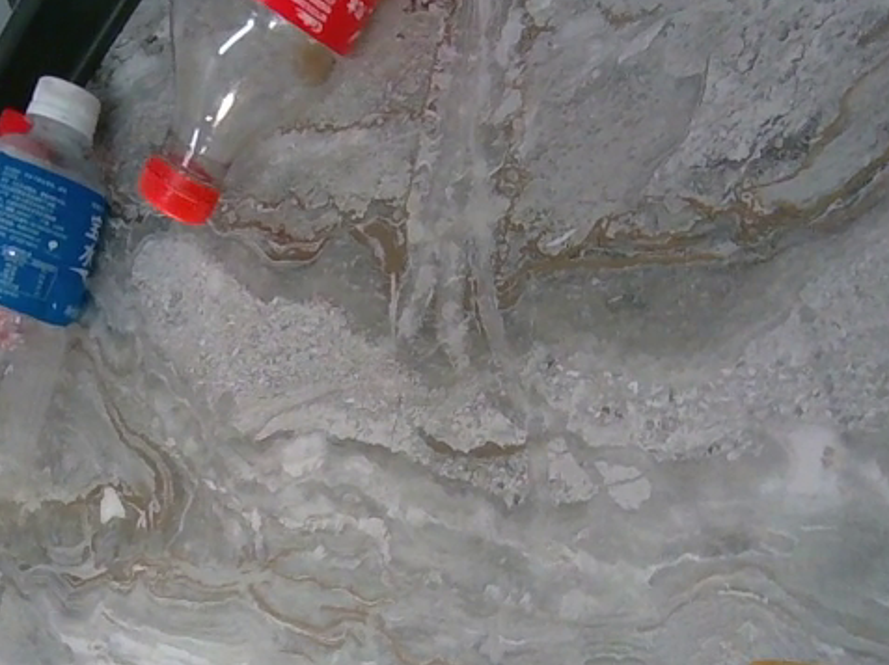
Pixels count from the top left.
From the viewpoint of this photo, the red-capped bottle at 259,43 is 263 millimeters away.
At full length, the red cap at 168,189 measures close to 29 millimeters.
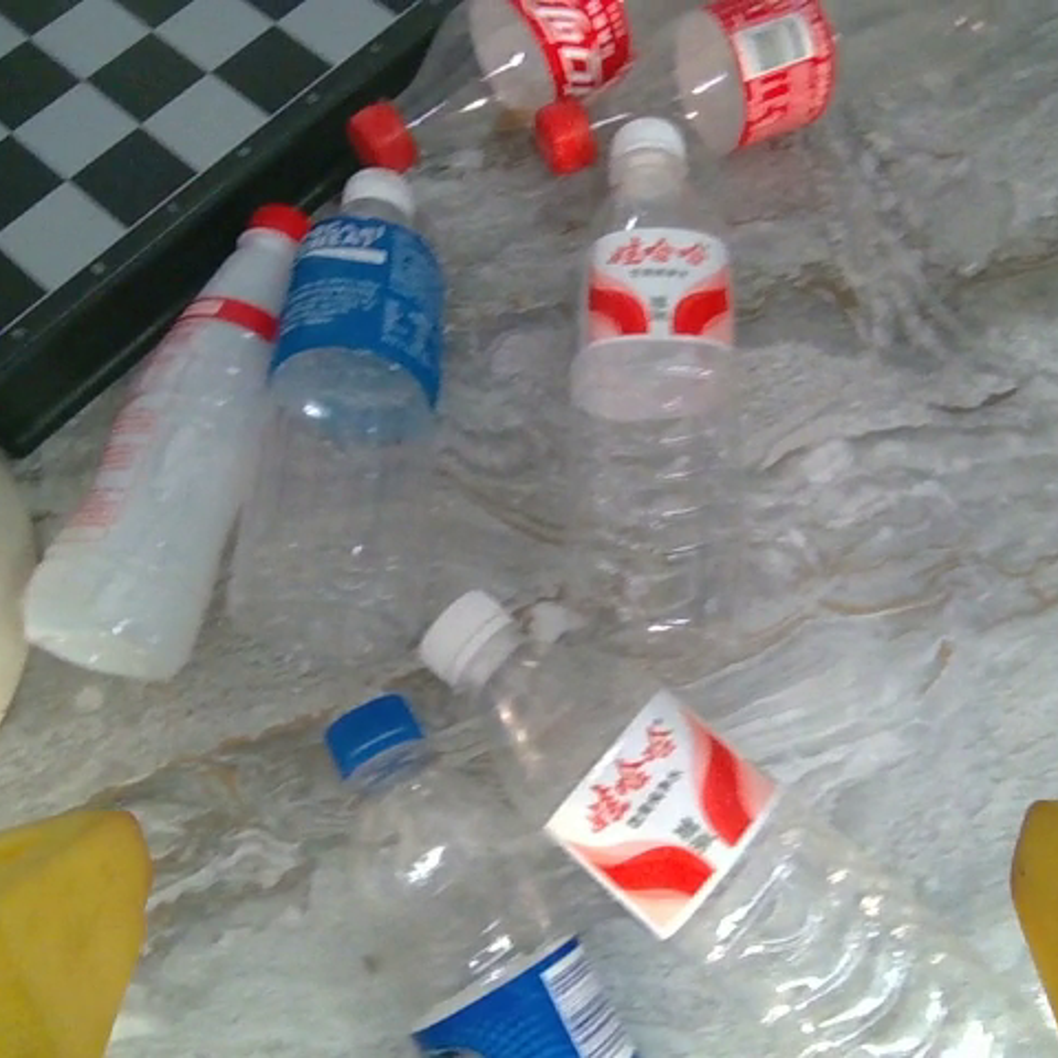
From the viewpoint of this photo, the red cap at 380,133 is 368 millimeters away.
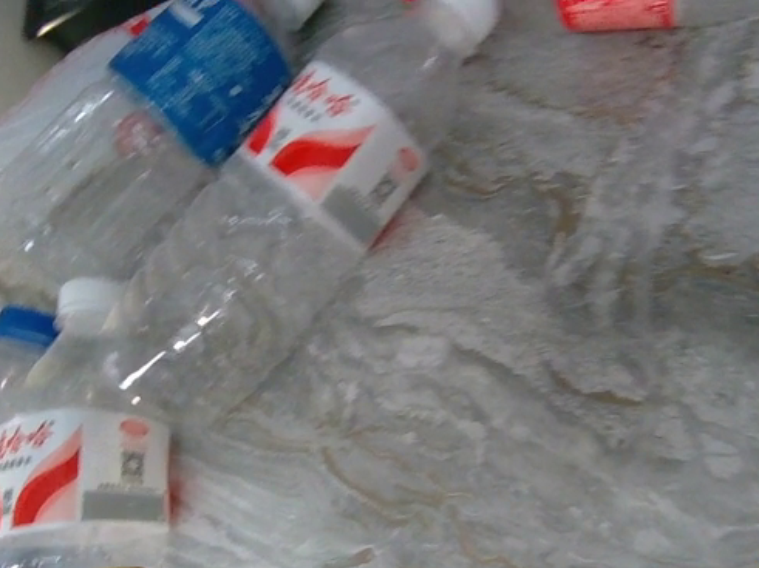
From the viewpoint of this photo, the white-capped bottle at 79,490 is 238 millimeters away.
